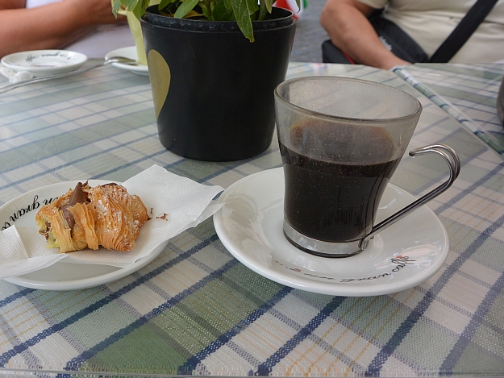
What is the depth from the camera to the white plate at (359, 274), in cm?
33.3
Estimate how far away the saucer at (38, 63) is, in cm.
67.6
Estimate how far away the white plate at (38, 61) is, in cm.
67.6
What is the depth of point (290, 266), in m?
0.32
